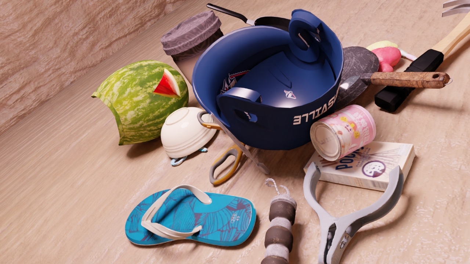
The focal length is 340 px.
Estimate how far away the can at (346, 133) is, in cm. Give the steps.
Edge pixels: (313, 146), (372, 117)
Physical size ≈ 10.1 cm
Apparent size = sqrt((372 - 313)^2 + (146 - 117)^2) = 66 px
Distance from the camera = focal length * physical size / apparent size = 340 * 10.1 / 66 = 52.0 cm
